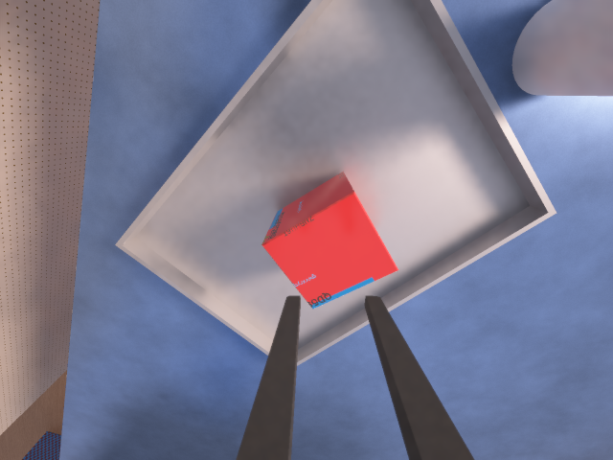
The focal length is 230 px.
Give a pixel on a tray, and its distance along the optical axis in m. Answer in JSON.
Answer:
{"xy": [363, 123], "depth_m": 0.170}

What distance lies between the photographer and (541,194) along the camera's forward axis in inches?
6.67

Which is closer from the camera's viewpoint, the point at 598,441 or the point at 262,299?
the point at 262,299

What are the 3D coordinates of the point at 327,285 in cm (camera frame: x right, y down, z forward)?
(1.4, 3.7, 15.5)

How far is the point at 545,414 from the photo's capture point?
1.016 ft

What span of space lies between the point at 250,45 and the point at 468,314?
1.029 feet

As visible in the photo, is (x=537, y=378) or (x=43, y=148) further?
(x=43, y=148)

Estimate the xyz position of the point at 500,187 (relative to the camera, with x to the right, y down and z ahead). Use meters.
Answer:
(0.156, -0.034, 0.185)

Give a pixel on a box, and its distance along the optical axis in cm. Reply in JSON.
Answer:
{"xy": [328, 243], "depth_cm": 14.2}

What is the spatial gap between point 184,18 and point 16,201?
475 millimetres

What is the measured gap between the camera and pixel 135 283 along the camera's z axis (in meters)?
0.246

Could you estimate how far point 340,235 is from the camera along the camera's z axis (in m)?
0.139

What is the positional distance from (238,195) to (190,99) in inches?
3.07

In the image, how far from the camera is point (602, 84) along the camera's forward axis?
4.39 inches

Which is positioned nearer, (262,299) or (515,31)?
(515,31)

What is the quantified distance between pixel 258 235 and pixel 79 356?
31.2 cm

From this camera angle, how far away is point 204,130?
0.180 metres

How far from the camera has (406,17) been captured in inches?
5.68

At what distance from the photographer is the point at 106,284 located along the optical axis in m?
0.248
